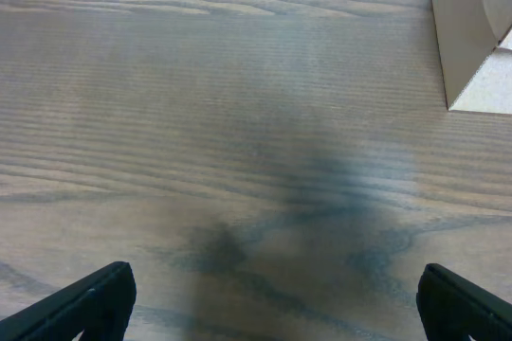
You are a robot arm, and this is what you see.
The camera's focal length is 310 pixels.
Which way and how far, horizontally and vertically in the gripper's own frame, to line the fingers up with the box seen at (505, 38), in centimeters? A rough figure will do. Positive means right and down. [13, -6]
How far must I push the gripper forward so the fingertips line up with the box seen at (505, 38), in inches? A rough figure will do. 4
